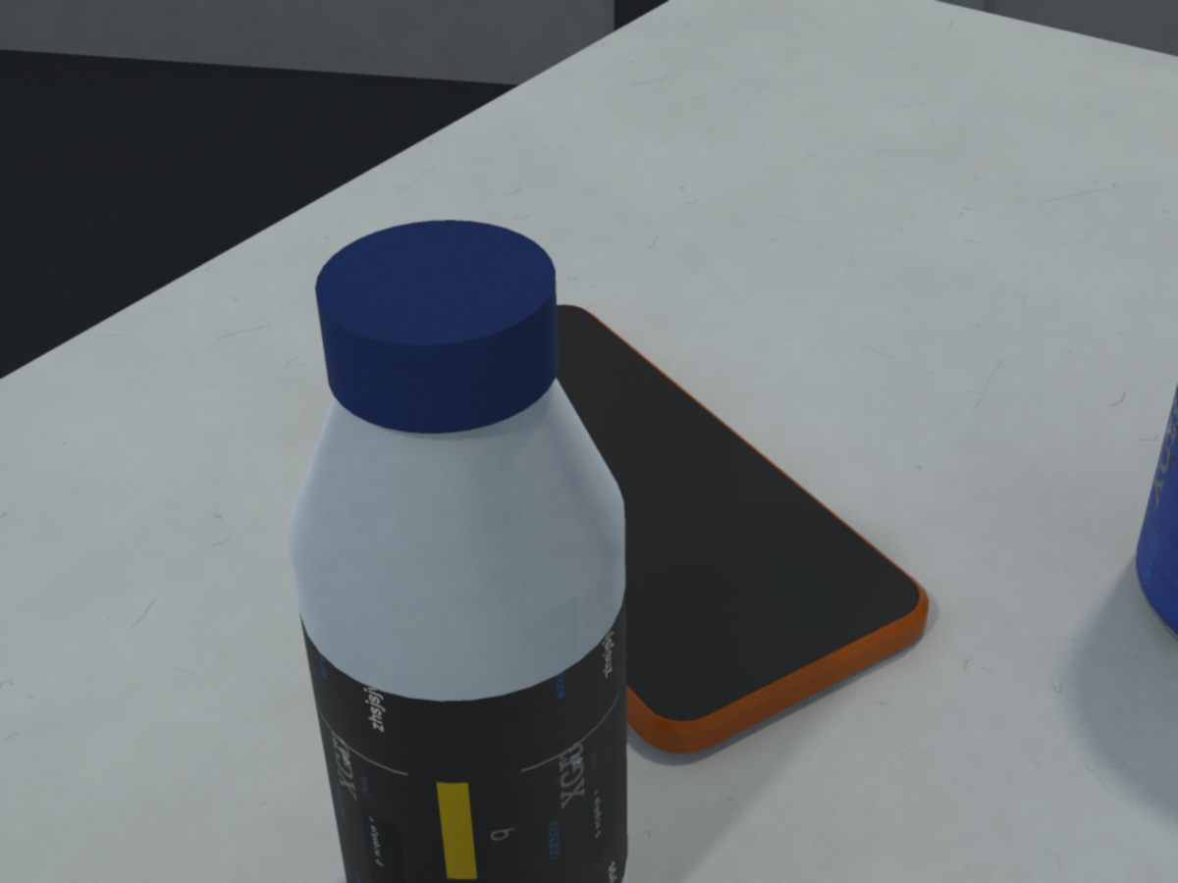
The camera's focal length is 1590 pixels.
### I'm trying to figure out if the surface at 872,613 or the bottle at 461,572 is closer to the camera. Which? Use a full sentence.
Of the surface at 872,613 and the bottle at 461,572, the one in front from the camera's view is the bottle at 461,572.

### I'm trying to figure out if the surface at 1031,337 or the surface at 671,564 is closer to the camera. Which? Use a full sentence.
Of the surface at 1031,337 and the surface at 671,564, the one in front from the camera's view is the surface at 671,564.

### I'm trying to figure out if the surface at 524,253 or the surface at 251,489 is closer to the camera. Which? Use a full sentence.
Of the surface at 524,253 and the surface at 251,489, the one in front from the camera's view is the surface at 524,253.

